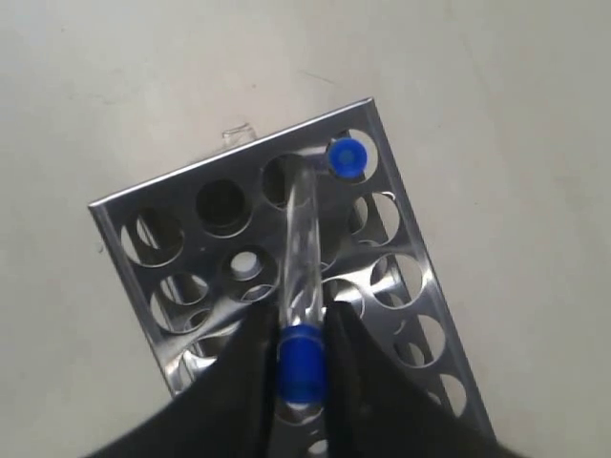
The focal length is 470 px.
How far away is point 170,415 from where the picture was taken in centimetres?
6.9

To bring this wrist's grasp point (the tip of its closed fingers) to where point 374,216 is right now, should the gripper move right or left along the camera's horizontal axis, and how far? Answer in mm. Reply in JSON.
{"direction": "right", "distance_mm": 28}

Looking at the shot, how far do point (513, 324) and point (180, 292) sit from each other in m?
0.22

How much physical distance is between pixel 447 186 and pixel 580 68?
0.372 ft

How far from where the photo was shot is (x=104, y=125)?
0.784 ft

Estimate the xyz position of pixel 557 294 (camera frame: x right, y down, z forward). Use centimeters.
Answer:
(15.8, 5.3, 29.6)

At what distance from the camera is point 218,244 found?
0.17 m

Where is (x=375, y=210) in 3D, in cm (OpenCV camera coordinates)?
(2.8, 0.0, 18.2)

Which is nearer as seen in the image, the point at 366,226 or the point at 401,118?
the point at 366,226

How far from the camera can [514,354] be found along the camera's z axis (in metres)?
0.29

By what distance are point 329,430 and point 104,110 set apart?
19.8 cm

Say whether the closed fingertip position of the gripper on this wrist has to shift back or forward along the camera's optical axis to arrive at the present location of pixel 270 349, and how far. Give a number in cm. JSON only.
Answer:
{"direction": "back", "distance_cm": 2.7}

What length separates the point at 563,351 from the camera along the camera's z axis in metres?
0.30

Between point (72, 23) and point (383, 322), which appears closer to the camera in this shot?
point (383, 322)

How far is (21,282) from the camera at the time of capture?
234mm

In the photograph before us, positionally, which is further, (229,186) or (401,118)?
(401,118)

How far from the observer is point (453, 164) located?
278 millimetres

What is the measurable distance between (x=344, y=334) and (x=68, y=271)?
19.0 centimetres

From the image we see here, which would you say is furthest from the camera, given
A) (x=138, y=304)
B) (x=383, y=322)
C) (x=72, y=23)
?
(x=72, y=23)

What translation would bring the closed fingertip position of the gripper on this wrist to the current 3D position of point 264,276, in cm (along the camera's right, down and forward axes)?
(-1.4, -0.7, 5.5)

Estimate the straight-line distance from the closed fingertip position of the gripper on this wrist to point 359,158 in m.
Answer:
0.06

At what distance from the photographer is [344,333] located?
0.320 feet

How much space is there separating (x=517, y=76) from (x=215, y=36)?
0.18m

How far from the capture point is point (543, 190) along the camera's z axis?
0.953ft

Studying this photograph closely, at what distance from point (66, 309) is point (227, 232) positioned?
0.12 meters

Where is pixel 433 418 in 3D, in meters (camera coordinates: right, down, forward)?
(0.019, 0.031, 0.070)

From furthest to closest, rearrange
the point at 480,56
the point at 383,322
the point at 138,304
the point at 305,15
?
the point at 480,56
the point at 305,15
the point at 383,322
the point at 138,304
